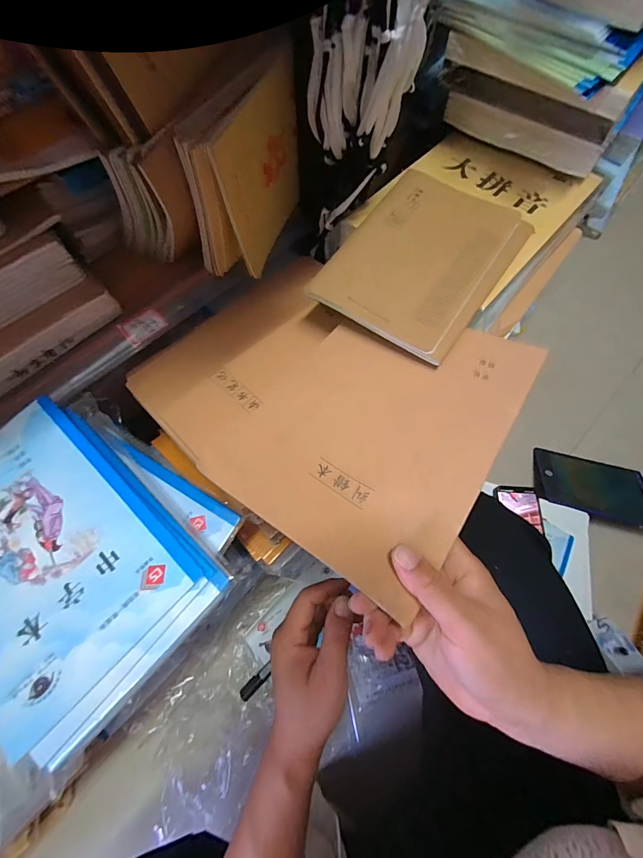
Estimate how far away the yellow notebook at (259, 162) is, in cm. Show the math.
Endpoints: (288, 46), (254, 278)
Real size ≈ 21.4 cm
Size in pixels = √((288 - 254)² + (278 - 46)²) = 234 px
Focal length ≈ 360 px
Depth = focal length × real size / size in pixels = 360 × 21.4 / 234 = 32.9 cm
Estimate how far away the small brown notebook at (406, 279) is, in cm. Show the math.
Endpoints: (466, 193), (370, 331)
Real size ≈ 16.7 cm
Size in pixels = √((466 - 370)² + (331 - 193)²) = 168 px
Depth = focal length × real size / size in pixels = 360 × 16.7 / 168 = 35.8 cm
